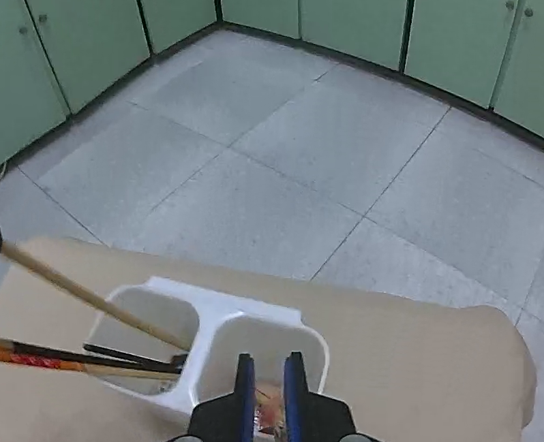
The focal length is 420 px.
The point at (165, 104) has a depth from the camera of 1.51 meters.
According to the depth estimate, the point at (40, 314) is 0.39 meters from the camera.
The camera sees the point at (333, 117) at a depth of 1.39 meters.
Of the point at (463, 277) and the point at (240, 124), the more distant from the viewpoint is the point at (240, 124).
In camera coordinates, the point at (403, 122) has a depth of 1.37 meters.
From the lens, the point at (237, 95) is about 1.51 meters away.
